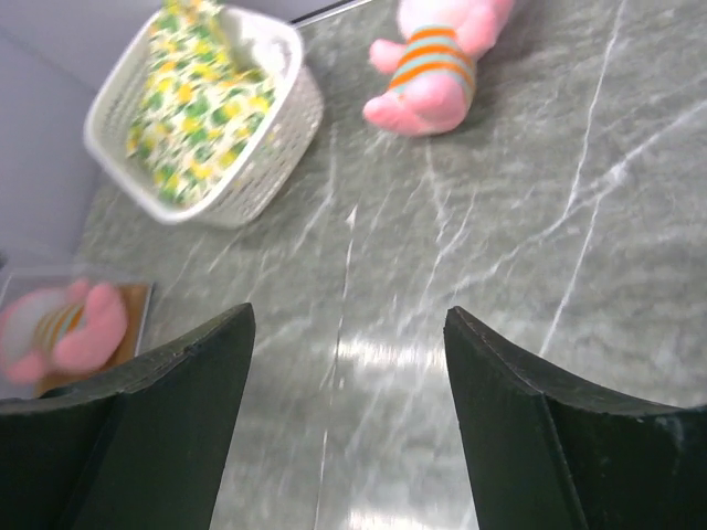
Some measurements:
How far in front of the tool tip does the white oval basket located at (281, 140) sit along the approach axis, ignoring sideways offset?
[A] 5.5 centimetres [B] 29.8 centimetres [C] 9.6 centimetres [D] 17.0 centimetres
B
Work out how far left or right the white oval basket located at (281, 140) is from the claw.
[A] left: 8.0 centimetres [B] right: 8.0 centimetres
A
